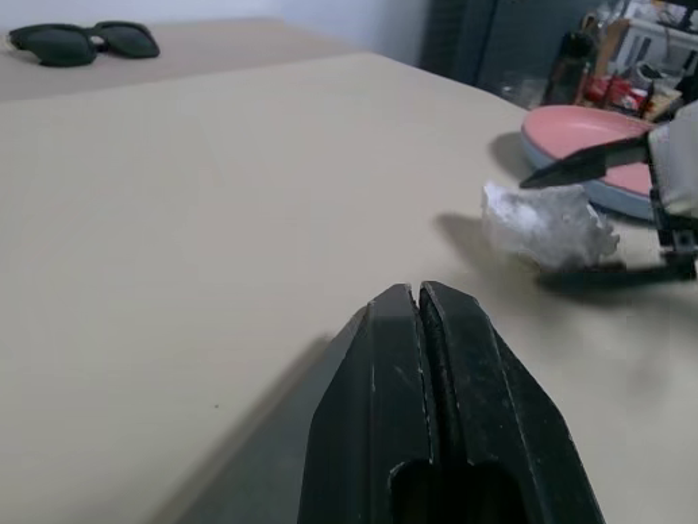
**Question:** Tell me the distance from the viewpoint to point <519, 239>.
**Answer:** 30.6 centimeters

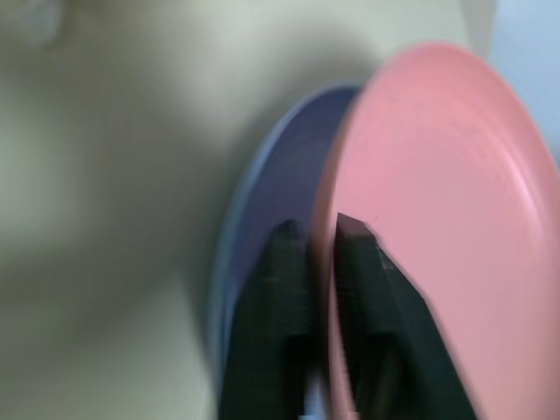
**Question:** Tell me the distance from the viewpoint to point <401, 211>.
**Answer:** 13.8 centimeters

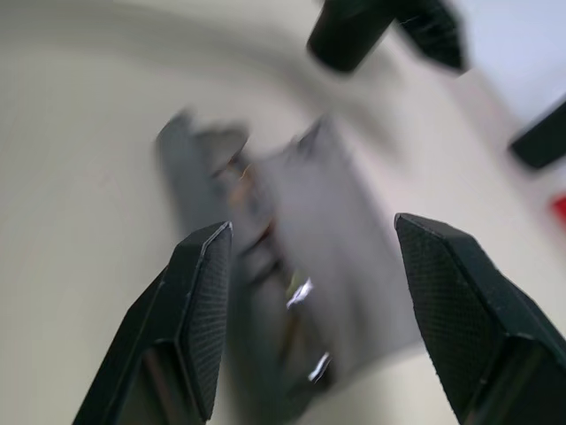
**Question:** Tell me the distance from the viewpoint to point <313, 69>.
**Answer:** 35.4 centimeters

